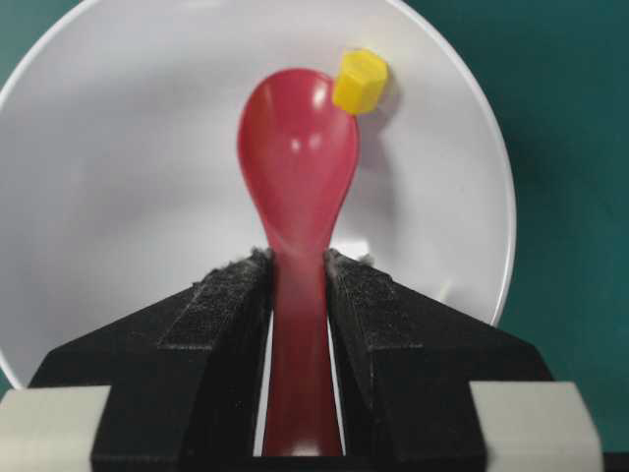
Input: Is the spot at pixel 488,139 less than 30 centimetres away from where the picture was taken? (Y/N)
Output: Y
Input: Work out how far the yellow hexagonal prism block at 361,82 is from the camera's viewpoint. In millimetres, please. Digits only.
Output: 175
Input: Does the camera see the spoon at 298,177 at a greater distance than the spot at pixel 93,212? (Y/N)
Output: N
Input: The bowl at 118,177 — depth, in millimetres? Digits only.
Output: 217
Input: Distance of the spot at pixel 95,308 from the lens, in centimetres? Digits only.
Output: 20.8
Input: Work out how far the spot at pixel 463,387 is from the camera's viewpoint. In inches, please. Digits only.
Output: 3.1
